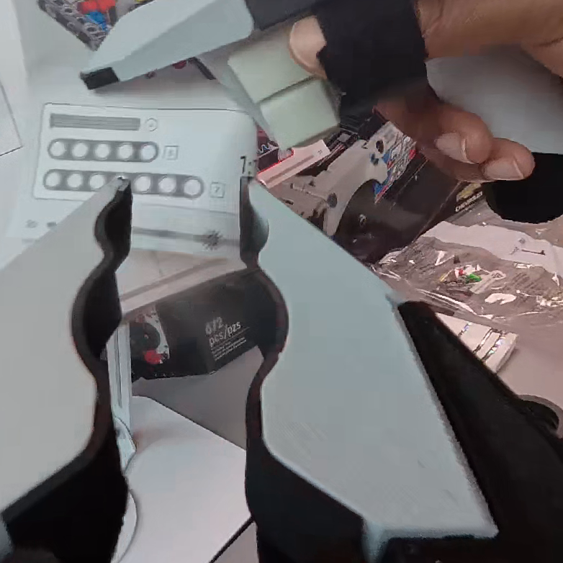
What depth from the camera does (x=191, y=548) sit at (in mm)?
342

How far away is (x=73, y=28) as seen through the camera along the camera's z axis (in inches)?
6.50

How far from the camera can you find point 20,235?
0.174 meters

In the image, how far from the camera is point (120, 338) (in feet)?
1.133

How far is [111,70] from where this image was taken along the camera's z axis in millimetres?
165
